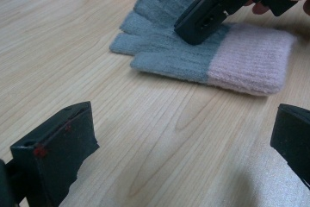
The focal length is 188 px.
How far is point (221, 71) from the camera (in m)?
0.14
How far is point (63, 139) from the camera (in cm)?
6.8
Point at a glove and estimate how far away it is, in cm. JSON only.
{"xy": [219, 60], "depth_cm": 14.6}
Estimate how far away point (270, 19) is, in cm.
20.8
